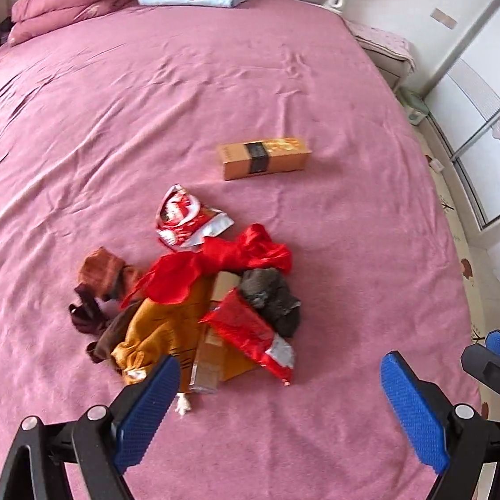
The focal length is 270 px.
Query: How wide must the gripper open to fit around the red pouch seen at (236,321) in cm?
Result: Around 3.6 cm
